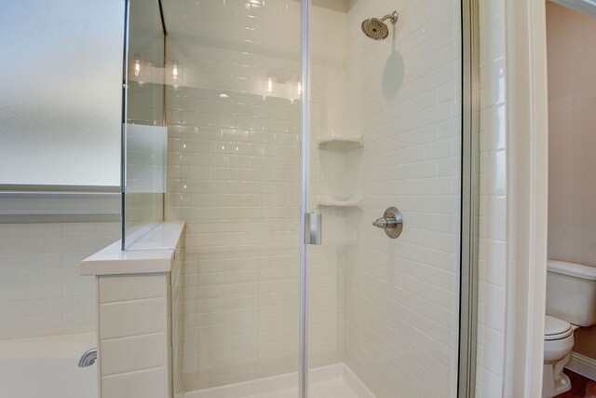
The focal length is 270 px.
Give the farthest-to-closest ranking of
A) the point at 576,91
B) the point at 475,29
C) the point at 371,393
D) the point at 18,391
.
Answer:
the point at 576,91, the point at 371,393, the point at 18,391, the point at 475,29

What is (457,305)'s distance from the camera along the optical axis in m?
0.95

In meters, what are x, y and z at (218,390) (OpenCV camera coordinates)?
(-0.43, 1.04, 1.47)

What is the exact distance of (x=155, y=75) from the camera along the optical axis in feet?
4.34

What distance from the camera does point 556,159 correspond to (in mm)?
1766

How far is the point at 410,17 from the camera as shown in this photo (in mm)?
1207

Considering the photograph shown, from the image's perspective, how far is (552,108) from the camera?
1.78 m

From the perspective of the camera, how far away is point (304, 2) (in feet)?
4.94

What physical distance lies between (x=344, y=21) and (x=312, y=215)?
3.85 ft

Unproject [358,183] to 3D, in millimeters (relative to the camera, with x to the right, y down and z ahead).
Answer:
(341, -90, 1538)

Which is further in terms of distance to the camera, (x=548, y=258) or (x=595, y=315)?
(x=548, y=258)

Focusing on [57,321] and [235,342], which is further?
[235,342]

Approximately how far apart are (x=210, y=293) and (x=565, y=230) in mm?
2238

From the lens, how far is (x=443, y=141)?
1029 mm

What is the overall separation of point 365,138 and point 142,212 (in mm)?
1135

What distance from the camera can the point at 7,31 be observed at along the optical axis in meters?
1.19

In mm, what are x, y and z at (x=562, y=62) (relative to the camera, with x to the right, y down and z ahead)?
(1705, -878, 1752)

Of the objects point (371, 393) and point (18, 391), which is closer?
point (18, 391)

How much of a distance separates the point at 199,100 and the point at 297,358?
1544 mm

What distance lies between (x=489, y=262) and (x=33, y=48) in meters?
2.01

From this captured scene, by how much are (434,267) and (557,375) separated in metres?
1.18

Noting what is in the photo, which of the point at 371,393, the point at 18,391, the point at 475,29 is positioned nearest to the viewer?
the point at 475,29

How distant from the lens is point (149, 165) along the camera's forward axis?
1173 mm
